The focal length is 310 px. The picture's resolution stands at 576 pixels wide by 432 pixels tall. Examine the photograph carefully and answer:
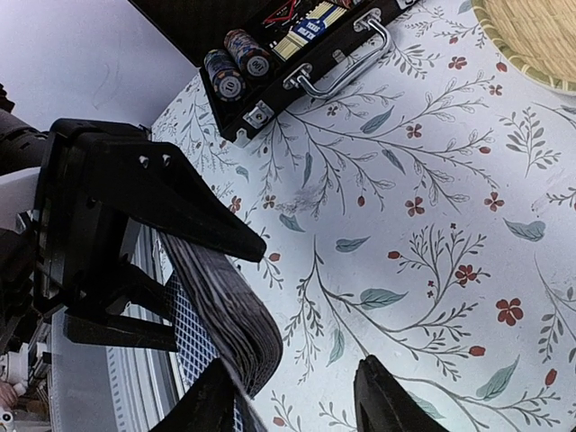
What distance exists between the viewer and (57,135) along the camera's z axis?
9.6 cm

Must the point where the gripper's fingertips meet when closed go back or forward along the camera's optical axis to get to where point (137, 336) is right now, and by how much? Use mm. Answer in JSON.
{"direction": "forward", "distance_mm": 30}

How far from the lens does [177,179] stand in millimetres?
144

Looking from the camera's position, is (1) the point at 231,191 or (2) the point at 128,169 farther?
(1) the point at 231,191

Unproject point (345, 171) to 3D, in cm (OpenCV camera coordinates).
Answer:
(4.5, -3.4, 24.1)

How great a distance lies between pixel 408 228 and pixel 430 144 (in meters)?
0.066

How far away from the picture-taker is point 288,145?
29.2 cm

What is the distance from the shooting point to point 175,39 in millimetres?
420

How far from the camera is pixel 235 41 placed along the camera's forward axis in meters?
0.364

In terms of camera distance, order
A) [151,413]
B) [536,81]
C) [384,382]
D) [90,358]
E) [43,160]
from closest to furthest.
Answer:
[384,382] < [43,160] < [536,81] < [151,413] < [90,358]

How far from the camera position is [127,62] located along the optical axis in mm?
497

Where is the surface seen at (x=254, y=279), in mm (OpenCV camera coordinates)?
(-30, 56, 256)

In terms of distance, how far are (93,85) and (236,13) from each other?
0.336m

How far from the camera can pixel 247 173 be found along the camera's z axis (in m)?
0.312

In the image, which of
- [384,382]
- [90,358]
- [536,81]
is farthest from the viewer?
[90,358]

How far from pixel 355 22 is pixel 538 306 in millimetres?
285

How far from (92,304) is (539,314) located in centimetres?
23.8

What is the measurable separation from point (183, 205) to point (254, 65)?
0.283 meters

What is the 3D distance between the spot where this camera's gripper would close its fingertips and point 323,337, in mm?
114

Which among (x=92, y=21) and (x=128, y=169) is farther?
(x=92, y=21)

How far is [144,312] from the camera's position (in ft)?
1.070

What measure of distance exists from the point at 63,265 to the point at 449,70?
11.46 inches

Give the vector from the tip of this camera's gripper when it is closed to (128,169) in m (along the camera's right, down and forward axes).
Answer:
(-0.061, -0.069, 0.008)

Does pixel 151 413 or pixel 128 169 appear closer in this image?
pixel 128 169

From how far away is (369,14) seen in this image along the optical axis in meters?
0.255

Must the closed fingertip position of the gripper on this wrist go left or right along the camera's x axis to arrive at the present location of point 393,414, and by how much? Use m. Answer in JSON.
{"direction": "right", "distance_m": 0.023}

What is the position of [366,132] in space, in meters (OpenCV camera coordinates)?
(0.064, -0.067, 0.242)
